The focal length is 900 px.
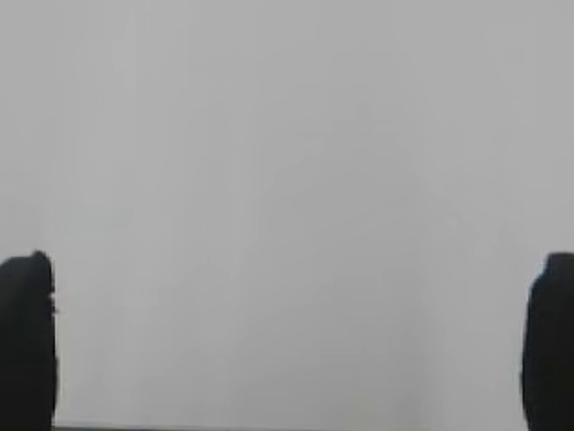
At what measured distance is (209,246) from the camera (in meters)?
0.35

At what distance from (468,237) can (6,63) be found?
20.5 centimetres

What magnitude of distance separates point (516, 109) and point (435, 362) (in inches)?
4.57

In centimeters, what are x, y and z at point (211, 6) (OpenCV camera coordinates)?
(-3.4, -9.3, 39.5)

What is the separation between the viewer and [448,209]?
36.2 centimetres

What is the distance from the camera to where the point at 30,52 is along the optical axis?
0.38 m

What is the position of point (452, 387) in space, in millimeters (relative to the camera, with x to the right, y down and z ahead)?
(59, 61, 336)

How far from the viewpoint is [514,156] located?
0.37 metres

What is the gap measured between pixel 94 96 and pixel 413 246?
0.14 metres

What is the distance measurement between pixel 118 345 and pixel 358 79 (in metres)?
0.15

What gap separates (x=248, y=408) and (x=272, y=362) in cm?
1.8

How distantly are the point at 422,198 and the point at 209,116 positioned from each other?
94mm

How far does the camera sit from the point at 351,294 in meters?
0.35

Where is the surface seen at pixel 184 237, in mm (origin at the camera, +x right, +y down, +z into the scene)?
(-40, 8, 352)

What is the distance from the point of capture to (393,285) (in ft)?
1.14

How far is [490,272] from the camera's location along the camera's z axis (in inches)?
13.91

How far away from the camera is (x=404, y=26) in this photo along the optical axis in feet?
1.30

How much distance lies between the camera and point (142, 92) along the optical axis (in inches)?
14.81
